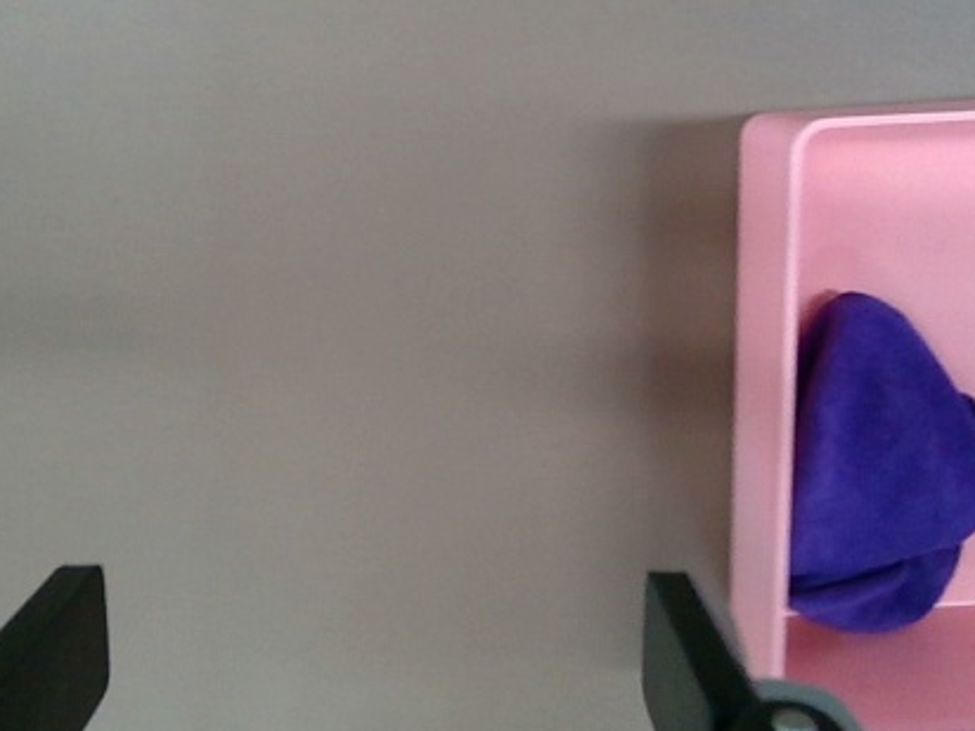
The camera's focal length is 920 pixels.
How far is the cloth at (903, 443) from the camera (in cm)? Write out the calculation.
True size ≈ 17.5 cm
Opposite edges: (896, 627), (908, 320)
Size in pixels = √((908 - 896)² + (627 - 320)²) = 307 px
Depth = focal length × true size / size in pixels = 920 × 17.5 / 307 = 52.4 cm
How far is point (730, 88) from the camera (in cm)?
46.7
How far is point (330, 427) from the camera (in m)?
0.516
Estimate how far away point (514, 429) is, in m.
0.517
